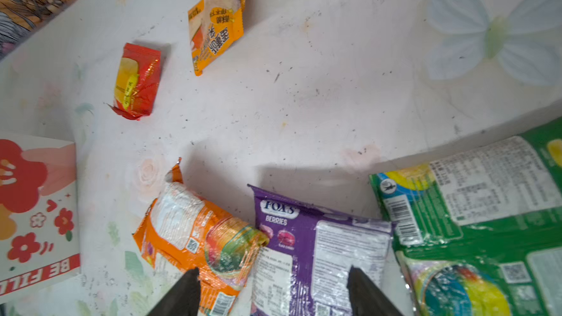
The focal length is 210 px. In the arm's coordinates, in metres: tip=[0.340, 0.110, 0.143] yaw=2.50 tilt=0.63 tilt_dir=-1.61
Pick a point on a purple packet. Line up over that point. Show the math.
Purple packet: at (317, 254)
Going straight down, the gripper lands at: (314, 224)
Offset right in the image ≈ 0.003 m
Offset up in the image ≈ -0.024 m
Image right, in the arm's axes = (cos(yaw), sin(yaw)) = (cos(2.50), sin(2.50)) = (-0.801, 0.598)
Image up, in the arm's axes = (-sin(yaw), cos(yaw)) = (-0.598, -0.801)
Move = offset right × image right + offset up × image up = 0.003 × (-0.801, 0.598) + (-0.024) × (-0.598, -0.801) = (0.012, 0.021) m
New position = tip + move = (0.340, 0.110) + (0.012, 0.021) = (0.352, 0.131) m
Length of the move = √(0.012² + 0.021²) = 0.024 m
Lined up before the move (within 0.02 m)? 0.024 ≥ 0.02, so no
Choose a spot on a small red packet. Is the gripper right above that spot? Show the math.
Small red packet: at (136, 81)
Going straight down, the gripper lands at: (314, 224)
Offset right in the image ≈ -0.232 m
Offset up in the image ≈ 0.152 m
Image right, in the arm's axes = (cos(yaw), sin(yaw)) = (cos(2.50), sin(2.50)) = (-0.801, 0.598)
Image up, in the arm's axes = (-sin(yaw), cos(yaw)) = (-0.598, -0.801)
Move = offset right × image right + offset up × image up = -0.232 × (-0.801, 0.598) + 0.152 × (-0.598, -0.801) = (0.095, -0.260) m
New position = tip + move = (0.340, 0.110) + (0.095, -0.260) = (0.435, -0.150) m
Length of the move = √(0.095² + (-0.260)²) = 0.277 m
Lined up (within 0.02 m)? 0.277 ≥ 0.02, so no
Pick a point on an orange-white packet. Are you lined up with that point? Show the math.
Orange-white packet: at (201, 238)
Going straight down, the gripper lands at: (314, 224)
Offset right in the image ≈ -0.112 m
Offset up in the image ≈ -0.020 m
Image right, in the arm's axes = (cos(yaw), sin(yaw)) = (cos(2.50), sin(2.50)) = (-0.801, 0.598)
Image up, in the arm's axes = (-sin(yaw), cos(yaw)) = (-0.598, -0.801)
Move = offset right × image right + offset up × image up = -0.112 × (-0.801, 0.598) + (-0.020) × (-0.598, -0.801) = (0.102, -0.051) m
New position = tip + move = (0.340, 0.110) + (0.102, -0.051) = (0.442, 0.059) m
Length of the move = √(0.102² + (-0.051)²) = 0.114 m
Lined up (within 0.02 m)? 0.114 ≥ 0.02, so no
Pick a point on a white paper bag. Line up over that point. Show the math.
White paper bag: at (21, 220)
Going straight down, the gripper lands at: (314, 224)
Offset right in the image ≈ -0.391 m
Offset up in the image ≈ -0.020 m
Image right, in the arm's axes = (cos(yaw), sin(yaw)) = (cos(2.50), sin(2.50)) = (-0.801, 0.598)
Image up, in the arm's axes = (-sin(yaw), cos(yaw)) = (-0.598, -0.801)
Move = offset right × image right + offset up × image up = -0.391 × (-0.801, 0.598) + (-0.020) × (-0.598, -0.801) = (0.325, -0.218) m
New position = tip + move = (0.340, 0.110) + (0.325, -0.218) = (0.665, -0.108) m
Length of the move = √(0.325² + (-0.218)²) = 0.391 m
Lined up before the move (within 0.02 m)? 0.391 ≥ 0.02, so no
